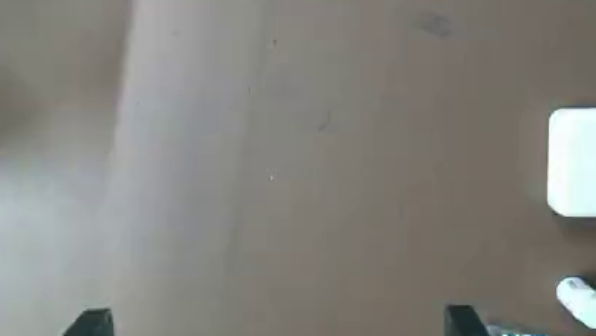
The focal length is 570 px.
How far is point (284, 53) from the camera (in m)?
0.584
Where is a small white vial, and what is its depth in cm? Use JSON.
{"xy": [580, 298], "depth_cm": 57.0}
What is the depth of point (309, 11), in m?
0.580
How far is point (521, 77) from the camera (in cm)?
58.6
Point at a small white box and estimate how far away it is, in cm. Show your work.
Position in the image: (589, 139)
Edges: (590, 108), (590, 215)
Size in pixels = 215 − 108 = 107 px
True size ≈ 10.6 cm
Distance = focal length × true size / size in pixels = 570 × 10.6 / 107 = 56.5 cm
